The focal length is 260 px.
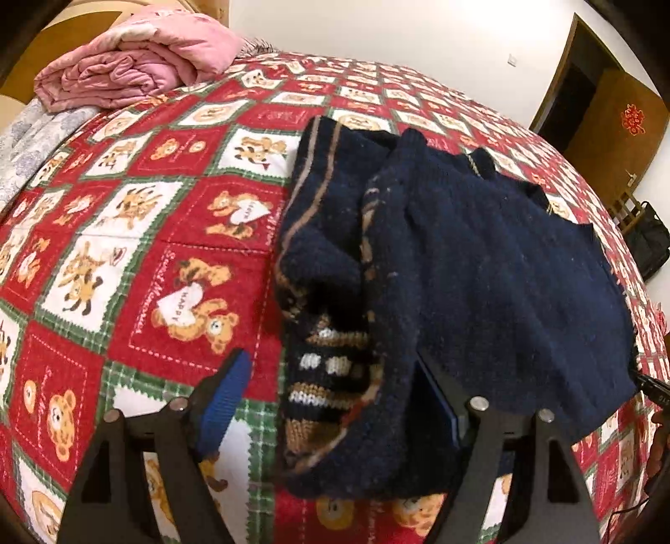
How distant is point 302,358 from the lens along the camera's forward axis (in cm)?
10.5

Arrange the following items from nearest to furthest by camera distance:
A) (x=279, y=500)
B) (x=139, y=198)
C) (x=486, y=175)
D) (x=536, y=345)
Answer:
(x=279, y=500)
(x=536, y=345)
(x=139, y=198)
(x=486, y=175)

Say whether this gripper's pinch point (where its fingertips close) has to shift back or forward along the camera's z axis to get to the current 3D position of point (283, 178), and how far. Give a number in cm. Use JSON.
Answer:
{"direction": "forward", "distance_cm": 6.5}

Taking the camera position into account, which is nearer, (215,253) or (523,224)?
(215,253)

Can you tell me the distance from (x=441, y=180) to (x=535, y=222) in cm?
11.7

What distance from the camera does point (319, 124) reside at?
193mm

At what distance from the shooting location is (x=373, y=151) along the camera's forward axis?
7.78 inches

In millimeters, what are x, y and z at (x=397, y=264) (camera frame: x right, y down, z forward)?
(29, -9, 104)

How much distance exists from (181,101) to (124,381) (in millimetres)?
395

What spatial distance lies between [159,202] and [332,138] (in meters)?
0.150

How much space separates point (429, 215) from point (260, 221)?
0.377 ft

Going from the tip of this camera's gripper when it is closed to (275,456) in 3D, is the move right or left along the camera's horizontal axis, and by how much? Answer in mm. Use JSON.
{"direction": "left", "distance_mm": 22}

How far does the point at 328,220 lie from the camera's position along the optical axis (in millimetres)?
147

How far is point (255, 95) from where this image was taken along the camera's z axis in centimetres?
30.0

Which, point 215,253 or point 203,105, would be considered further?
point 203,105

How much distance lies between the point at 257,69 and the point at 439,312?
52.7 cm

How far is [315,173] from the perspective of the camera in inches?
7.00

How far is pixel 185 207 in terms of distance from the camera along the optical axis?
161 millimetres

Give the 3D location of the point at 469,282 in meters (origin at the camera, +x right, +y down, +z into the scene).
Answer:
(0.081, -0.001, 0.132)

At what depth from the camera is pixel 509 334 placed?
11.6cm

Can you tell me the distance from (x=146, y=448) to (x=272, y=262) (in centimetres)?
11.4

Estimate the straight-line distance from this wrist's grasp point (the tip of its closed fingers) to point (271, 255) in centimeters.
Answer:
6.4

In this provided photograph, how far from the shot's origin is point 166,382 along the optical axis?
0.096 metres

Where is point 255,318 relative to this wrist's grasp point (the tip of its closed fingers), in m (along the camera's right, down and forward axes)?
(-0.036, -0.018, -0.006)

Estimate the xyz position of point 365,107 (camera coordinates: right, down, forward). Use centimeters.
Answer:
(5.6, -26.9, 31.8)

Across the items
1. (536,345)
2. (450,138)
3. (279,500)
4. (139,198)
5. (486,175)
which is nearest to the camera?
(279,500)

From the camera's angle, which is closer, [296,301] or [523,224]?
[296,301]
